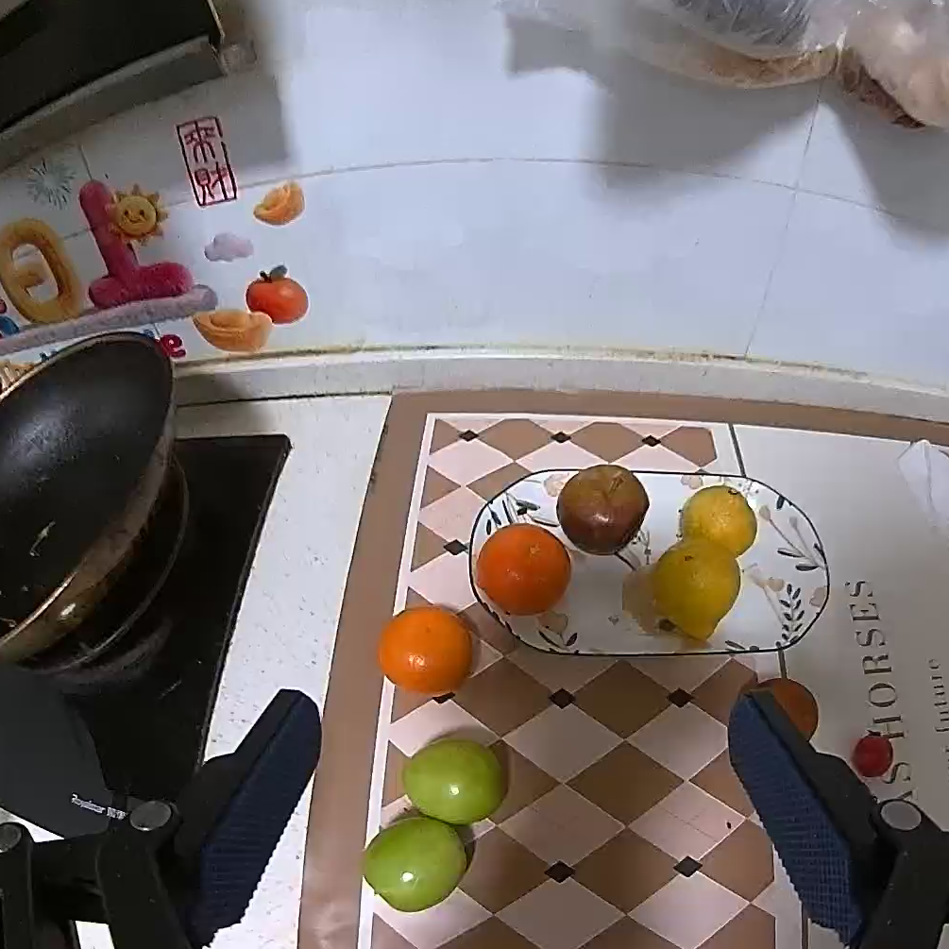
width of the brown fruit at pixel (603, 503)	2.6 inches
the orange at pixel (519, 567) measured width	2.5 inches
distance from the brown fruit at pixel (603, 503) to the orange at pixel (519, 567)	3.0 inches
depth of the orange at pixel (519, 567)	14.9 inches
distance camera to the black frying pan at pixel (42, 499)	15.8 inches
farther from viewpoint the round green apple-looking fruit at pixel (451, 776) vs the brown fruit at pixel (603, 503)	the brown fruit
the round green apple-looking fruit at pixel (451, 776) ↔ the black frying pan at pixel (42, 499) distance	17.6 inches
